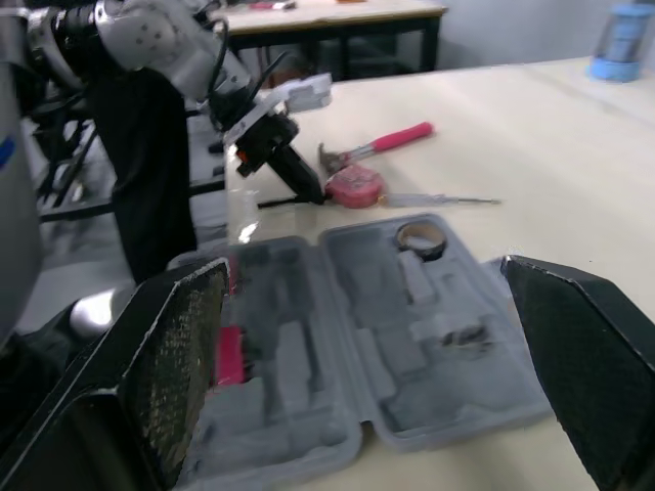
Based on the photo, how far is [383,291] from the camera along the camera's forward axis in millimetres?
317

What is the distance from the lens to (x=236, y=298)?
317 millimetres

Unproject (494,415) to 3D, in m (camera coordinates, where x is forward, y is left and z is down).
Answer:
(0.230, -0.097, 0.099)

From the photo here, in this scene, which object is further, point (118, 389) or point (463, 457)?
point (463, 457)

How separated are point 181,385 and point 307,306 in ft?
0.767

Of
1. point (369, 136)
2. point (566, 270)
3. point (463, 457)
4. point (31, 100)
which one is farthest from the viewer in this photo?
point (369, 136)

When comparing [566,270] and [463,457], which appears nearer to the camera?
[566,270]

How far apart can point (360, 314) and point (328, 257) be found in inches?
2.51

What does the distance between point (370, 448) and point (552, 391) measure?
0.166 m

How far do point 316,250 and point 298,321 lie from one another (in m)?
0.077

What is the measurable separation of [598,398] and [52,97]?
0.430 meters

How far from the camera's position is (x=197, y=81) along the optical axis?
361 millimetres

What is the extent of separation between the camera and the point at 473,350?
266mm

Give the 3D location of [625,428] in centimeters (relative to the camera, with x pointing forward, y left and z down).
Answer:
(6.1, -4.6, 2.8)

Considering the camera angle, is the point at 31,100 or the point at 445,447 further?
the point at 31,100

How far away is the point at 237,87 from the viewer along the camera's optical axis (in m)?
0.372

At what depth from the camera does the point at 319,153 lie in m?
0.499

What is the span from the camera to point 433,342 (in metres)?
0.275

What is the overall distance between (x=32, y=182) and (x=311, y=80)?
9.41 inches

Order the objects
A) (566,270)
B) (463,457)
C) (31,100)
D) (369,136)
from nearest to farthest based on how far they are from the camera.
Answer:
(566,270), (463,457), (31,100), (369,136)

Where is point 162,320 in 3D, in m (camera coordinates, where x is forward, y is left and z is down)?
(0.065, 0.027, 0.012)

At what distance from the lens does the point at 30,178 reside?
0.813ft

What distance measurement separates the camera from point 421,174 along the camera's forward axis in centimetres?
47.0
